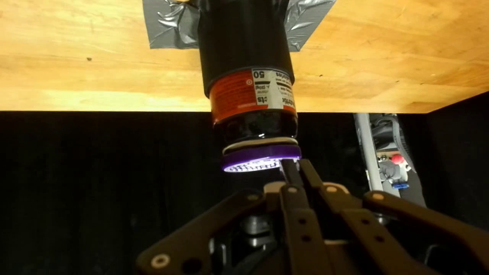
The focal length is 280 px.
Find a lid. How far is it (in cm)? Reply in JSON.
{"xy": [255, 159], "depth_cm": 18.9}
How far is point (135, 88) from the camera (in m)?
0.367
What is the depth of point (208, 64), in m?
0.220
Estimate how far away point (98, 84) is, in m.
0.345
